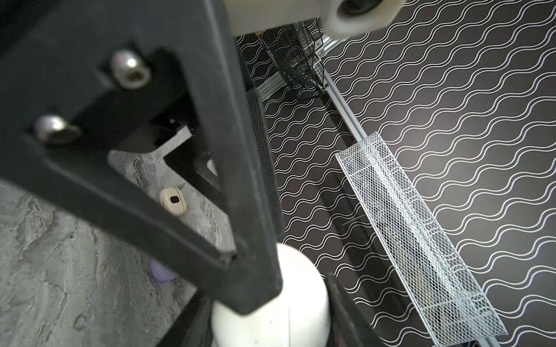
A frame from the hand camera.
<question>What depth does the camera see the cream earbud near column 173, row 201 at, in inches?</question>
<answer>14.5 inches</answer>
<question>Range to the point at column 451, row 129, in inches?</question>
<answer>21.5 inches</answer>
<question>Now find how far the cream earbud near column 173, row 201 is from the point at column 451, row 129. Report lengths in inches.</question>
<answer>26.9 inches</answer>
